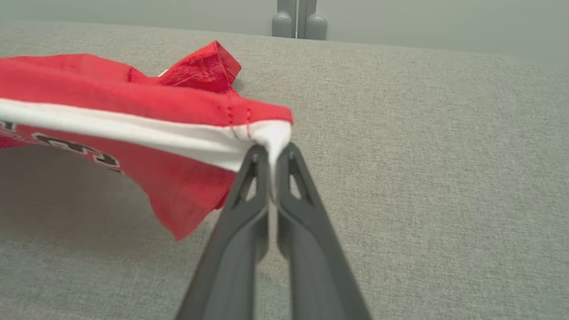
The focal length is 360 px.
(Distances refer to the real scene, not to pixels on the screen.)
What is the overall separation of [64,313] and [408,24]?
0.660m

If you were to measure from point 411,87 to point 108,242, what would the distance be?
291mm

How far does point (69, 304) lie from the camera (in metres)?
0.216

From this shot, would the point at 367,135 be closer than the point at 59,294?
No

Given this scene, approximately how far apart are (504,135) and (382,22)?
1.370 ft

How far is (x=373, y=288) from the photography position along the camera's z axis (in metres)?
0.229

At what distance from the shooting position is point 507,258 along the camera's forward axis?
24.5 centimetres

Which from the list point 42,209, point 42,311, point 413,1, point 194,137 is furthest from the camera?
point 413,1

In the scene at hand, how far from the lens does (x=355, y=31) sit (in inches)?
26.86

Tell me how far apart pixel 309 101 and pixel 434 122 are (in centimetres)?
10.9

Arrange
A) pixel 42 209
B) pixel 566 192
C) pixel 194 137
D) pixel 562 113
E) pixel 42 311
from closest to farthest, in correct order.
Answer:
pixel 194 137
pixel 42 311
pixel 42 209
pixel 566 192
pixel 562 113

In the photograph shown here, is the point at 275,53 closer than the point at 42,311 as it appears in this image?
No

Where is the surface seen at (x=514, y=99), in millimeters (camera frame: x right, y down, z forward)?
(215, -57, 345)

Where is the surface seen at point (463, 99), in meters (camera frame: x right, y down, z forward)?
(0.166, -0.056, 0.341)

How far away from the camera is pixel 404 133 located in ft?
1.007

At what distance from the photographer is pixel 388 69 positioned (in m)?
0.370

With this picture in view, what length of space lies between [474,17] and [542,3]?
0.325 ft

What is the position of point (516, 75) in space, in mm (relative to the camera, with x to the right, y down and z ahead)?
(239, -88, 377)

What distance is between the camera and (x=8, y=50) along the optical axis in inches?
14.64

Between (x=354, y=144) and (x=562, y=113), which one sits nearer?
(x=354, y=144)

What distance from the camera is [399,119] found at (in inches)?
12.50

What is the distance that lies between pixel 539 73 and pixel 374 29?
1.130ft

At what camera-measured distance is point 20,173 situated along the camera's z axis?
268mm
